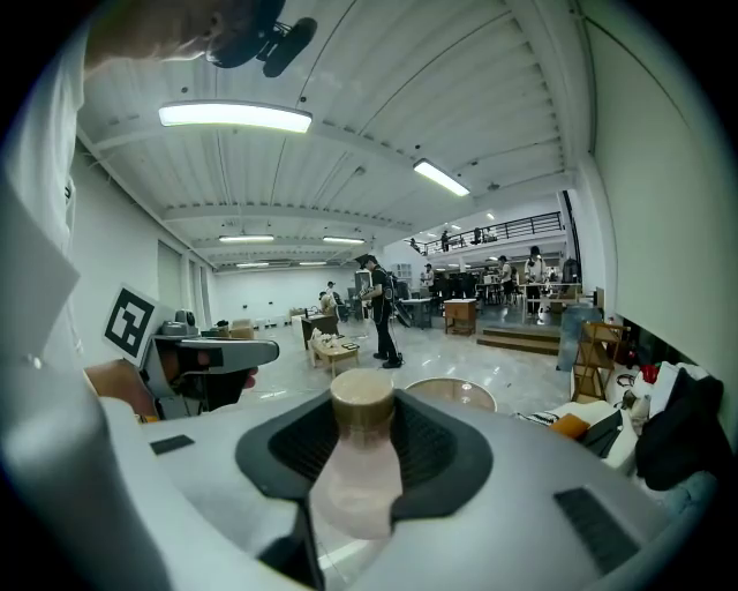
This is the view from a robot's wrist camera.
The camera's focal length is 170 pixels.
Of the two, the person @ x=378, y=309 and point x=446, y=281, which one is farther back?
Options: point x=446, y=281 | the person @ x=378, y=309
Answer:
point x=446, y=281
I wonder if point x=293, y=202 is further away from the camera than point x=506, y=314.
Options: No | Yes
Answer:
No
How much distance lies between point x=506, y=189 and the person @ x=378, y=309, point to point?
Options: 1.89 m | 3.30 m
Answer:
3.30 m
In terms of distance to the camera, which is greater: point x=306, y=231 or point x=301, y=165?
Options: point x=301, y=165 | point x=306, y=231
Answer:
point x=306, y=231
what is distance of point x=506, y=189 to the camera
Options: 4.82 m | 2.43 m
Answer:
2.43 m
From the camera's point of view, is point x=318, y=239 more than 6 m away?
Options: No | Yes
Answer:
No
